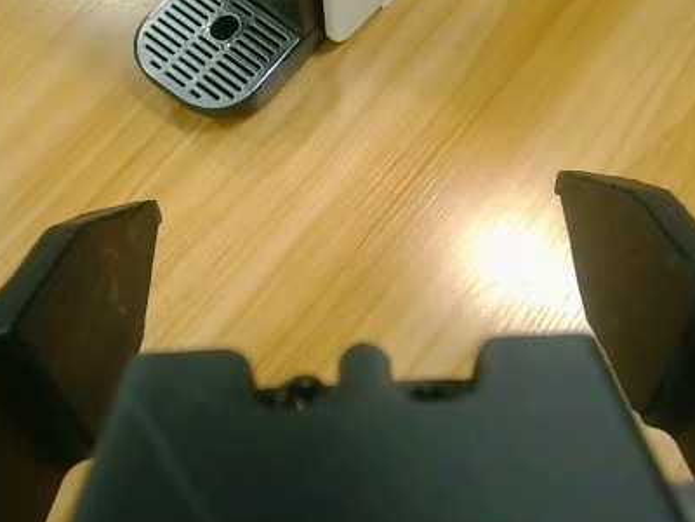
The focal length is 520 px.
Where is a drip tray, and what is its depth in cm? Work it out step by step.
Position in the image: (211, 49)
Opposite edges: (156, 9), (263, 84)
Size in pixels = sqrt((263 - 156)^2 + (84 - 9)^2) = 131 px
Real size ≈ 8.1 cm
Distance from the camera = focal length * real size / size in pixels = 520 * 8.1 / 131 = 32.2 cm
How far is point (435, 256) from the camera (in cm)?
30.1
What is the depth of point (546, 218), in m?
0.308
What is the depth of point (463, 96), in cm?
32.7
